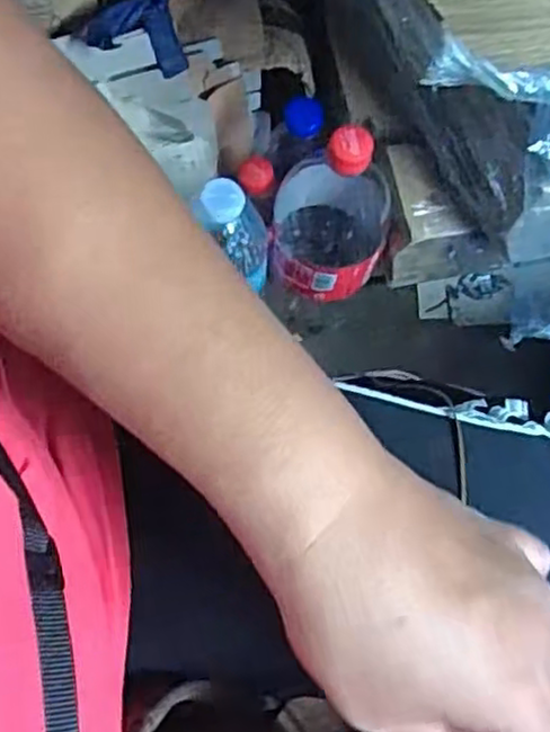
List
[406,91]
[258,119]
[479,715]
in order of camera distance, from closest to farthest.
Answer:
[479,715], [406,91], [258,119]

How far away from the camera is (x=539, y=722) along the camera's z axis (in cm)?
22.6

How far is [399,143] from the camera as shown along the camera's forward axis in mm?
627

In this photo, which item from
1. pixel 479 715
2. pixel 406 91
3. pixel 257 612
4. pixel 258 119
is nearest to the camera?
pixel 479 715

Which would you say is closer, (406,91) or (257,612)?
(257,612)

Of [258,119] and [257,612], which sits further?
[258,119]

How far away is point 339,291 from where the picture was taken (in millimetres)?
667

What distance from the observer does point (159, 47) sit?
22.18 inches

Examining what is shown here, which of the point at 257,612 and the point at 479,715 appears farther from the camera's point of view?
the point at 257,612

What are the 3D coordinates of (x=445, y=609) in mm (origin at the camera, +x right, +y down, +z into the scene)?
(48, 69, 223)

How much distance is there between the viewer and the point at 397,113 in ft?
2.012

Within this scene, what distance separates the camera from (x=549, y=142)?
425 mm

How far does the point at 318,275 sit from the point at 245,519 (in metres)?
0.414

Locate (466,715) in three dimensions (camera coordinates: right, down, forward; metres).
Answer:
(0.055, 0.100, 0.225)

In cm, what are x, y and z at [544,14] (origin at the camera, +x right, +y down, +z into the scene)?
(13.5, -17.6, 38.5)

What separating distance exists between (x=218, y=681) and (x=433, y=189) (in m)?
0.432

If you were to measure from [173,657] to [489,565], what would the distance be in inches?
5.52

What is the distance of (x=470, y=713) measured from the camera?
0.732ft

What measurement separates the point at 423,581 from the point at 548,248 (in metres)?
0.423

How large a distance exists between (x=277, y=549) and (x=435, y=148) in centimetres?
46.7

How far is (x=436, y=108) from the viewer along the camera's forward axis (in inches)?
23.48

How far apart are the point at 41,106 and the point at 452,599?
186mm

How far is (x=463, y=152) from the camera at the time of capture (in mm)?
604
